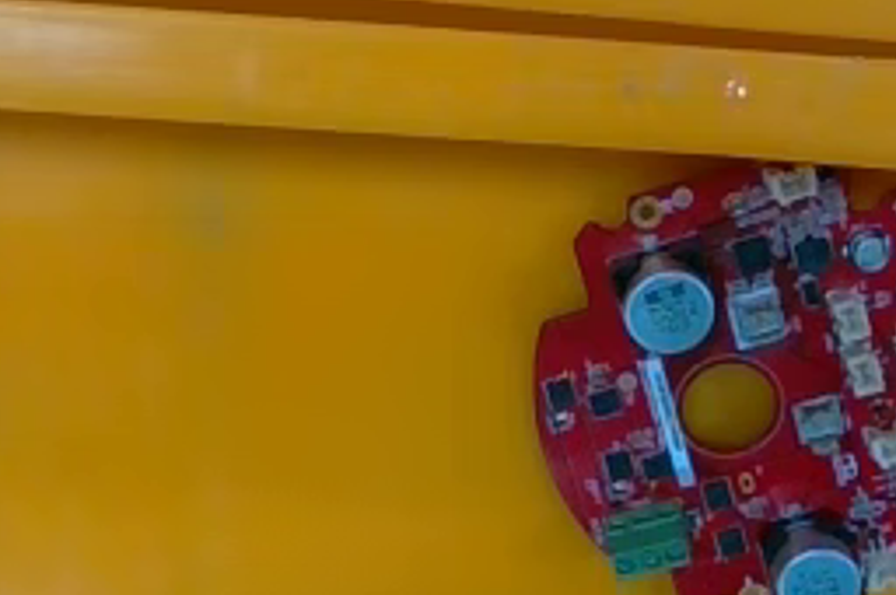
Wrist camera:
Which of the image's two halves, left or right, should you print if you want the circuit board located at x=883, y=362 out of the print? left
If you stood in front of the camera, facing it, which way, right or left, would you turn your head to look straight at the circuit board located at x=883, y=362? left
